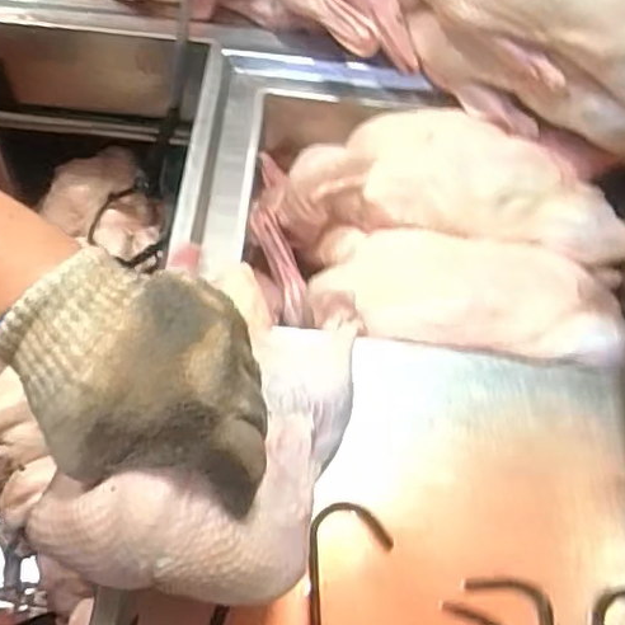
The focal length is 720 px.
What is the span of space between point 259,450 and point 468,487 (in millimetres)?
286

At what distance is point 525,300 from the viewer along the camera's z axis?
0.594m

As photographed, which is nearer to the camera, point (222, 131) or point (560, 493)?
point (560, 493)

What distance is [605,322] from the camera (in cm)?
59.2

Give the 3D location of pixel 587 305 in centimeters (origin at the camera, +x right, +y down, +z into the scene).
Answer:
(22.5, -0.6, 61.6)

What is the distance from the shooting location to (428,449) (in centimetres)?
54.8

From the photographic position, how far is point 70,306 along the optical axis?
0.926ft

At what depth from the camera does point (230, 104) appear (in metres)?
0.687

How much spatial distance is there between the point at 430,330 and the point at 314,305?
101mm

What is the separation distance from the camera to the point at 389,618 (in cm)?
48.5

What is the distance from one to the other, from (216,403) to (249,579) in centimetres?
9.0

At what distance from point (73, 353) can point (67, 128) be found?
723mm

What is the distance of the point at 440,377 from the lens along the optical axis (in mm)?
572

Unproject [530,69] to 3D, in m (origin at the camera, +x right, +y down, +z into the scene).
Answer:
(0.188, -0.213, 0.644)

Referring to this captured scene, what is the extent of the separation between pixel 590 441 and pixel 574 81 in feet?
1.001

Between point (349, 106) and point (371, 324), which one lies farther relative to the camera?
point (349, 106)

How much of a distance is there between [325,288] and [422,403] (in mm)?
130

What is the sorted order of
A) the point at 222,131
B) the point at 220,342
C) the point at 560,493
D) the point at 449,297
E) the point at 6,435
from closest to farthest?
the point at 220,342
the point at 560,493
the point at 449,297
the point at 222,131
the point at 6,435

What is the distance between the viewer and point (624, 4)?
597 millimetres

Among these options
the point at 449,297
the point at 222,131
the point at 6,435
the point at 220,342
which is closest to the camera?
the point at 220,342

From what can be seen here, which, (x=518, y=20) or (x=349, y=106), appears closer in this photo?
(x=518, y=20)

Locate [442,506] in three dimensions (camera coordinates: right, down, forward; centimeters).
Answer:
(9.2, 13.9, 52.9)

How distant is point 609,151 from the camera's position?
2.249 feet
